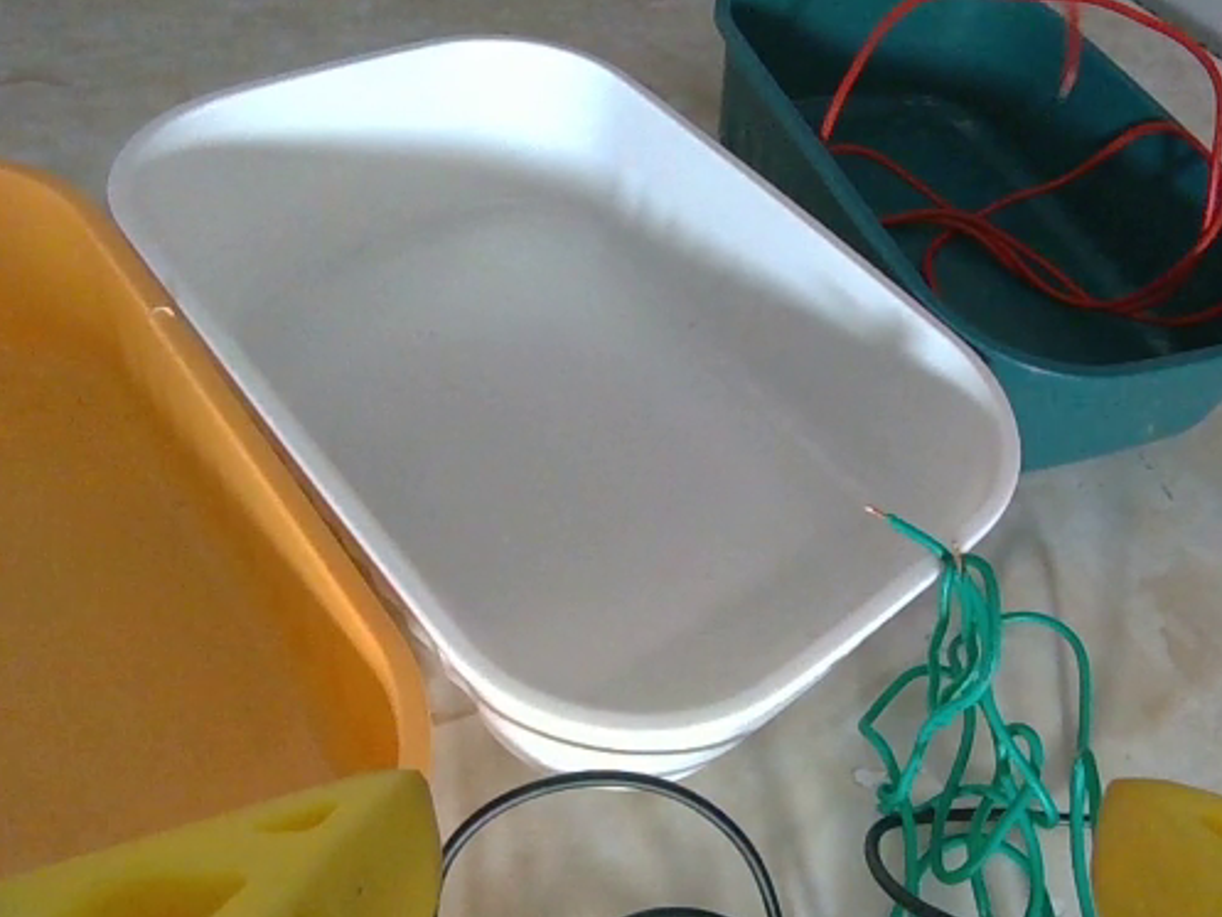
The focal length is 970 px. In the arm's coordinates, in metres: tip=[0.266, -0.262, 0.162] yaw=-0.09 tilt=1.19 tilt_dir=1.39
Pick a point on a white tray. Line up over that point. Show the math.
White tray: pixel (554, 342)
Where the gripper would land: below the image
Offset right in the image ≈ -0.042 m
Offset up in the image ≈ 0.213 m
Image right, in the arm's axes = (cos(yaw), sin(yaw)) = (cos(-0.09), sin(-0.09)) = (0.996, -0.090)
Image up, in the arm's axes = (-sin(yaw), cos(yaw)) = (0.090, 0.996)
Move = offset right * image right + offset up * image up = -0.042 * (0.996, -0.090) + 0.213 * (0.090, 0.996) = (-0.023, 0.216) m
Target = tip + move = (0.266, -0.262) + (-0.023, 0.216) = (0.243, -0.046) m
Distance to move = sqrt((-0.023)^2 + 0.216^2) = 0.217 m
Lined up before moving (within 0.02 m)? 0.217 >= 0.02, so no
